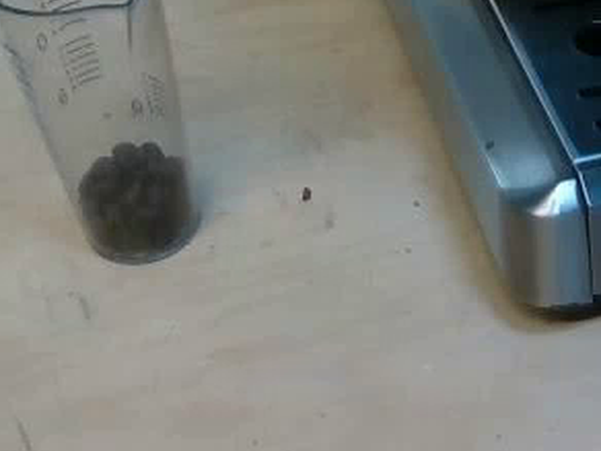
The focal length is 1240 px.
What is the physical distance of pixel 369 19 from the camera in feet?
1.72

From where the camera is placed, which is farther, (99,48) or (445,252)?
(445,252)

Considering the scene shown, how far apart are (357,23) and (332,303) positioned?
150 mm

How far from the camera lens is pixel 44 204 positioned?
466 millimetres

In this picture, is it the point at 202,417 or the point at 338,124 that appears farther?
the point at 338,124

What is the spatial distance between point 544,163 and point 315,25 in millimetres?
172

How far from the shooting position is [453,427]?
0.38m

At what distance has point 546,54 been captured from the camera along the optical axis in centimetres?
41.2

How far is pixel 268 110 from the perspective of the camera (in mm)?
491

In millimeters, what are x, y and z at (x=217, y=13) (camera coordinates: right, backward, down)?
(-35, -535, -89)

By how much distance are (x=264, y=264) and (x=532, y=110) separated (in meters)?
0.11

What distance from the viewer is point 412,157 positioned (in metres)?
0.47

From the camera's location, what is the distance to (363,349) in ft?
1.33

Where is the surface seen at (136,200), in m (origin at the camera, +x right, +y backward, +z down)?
(-0.053, -0.419, -0.008)

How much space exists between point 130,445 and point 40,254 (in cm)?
9.1

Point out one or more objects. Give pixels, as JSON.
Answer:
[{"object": "clear measuring glass", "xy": [93, 85]}]

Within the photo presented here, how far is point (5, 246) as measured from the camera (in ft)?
1.49

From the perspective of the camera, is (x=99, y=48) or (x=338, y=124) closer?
(x=99, y=48)
